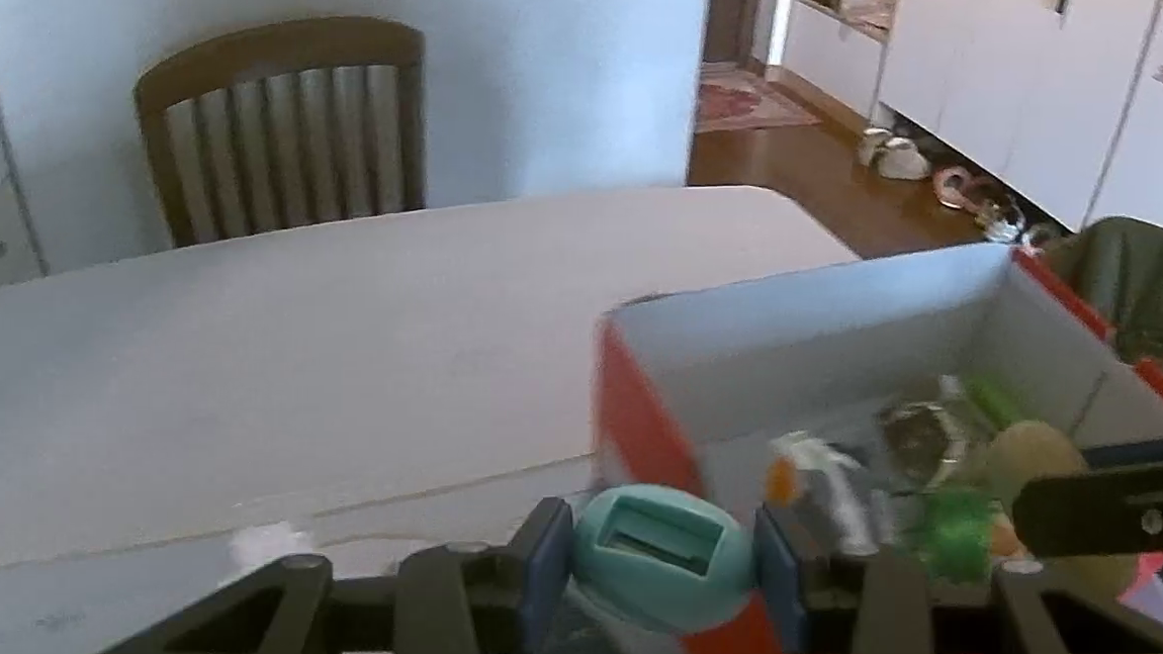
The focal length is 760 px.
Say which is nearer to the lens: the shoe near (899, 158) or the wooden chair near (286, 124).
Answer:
the wooden chair
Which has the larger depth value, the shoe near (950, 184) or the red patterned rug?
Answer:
the red patterned rug
